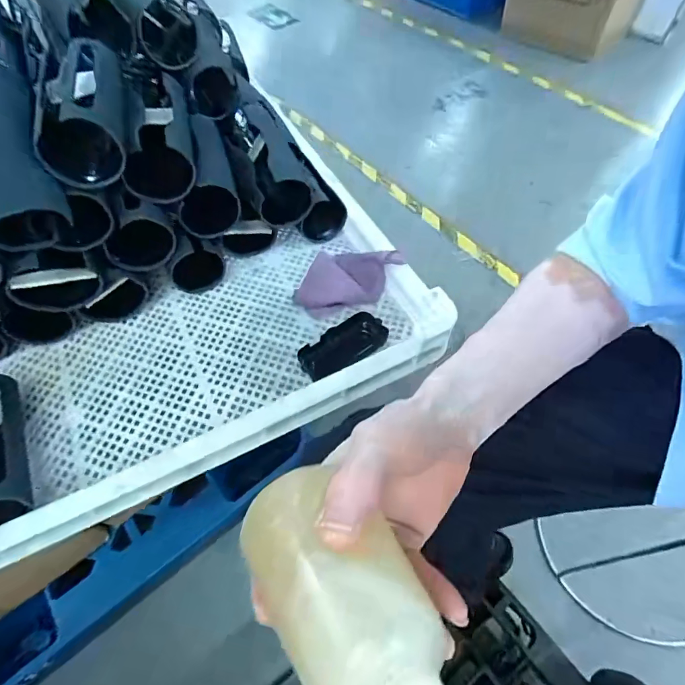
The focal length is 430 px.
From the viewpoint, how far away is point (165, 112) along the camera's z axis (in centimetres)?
53.5

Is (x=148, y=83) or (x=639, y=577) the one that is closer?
(x=148, y=83)

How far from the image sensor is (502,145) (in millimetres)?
1684

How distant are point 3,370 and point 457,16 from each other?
2319mm

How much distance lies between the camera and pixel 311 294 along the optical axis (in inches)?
21.59

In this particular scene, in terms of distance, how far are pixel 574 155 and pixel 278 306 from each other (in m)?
1.606

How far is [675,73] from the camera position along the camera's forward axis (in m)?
1.857

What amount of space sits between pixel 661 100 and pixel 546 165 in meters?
0.790

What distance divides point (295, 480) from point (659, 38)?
2.389 meters

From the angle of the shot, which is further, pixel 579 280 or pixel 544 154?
pixel 544 154

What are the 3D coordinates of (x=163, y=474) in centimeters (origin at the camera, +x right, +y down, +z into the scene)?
(-18.0, 13.3, 43.3)

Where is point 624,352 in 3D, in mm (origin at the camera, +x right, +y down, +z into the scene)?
(222, 8, 340)

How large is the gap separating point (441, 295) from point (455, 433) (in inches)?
9.92

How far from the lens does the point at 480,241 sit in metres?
2.006

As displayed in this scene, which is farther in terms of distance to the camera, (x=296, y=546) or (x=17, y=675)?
(x=17, y=675)

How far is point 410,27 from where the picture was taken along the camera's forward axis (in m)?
2.016

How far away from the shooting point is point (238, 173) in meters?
0.575

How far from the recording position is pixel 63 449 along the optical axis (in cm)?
47.7

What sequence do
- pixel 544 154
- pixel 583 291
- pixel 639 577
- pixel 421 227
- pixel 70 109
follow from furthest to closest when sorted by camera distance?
1. pixel 544 154
2. pixel 421 227
3. pixel 639 577
4. pixel 70 109
5. pixel 583 291

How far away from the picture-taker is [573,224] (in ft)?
6.031

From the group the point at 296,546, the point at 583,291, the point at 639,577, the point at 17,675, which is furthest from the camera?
the point at 639,577

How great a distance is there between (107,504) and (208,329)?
0.743 ft

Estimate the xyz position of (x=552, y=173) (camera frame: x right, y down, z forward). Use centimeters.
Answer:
(84.4, -68.0, 173.0)
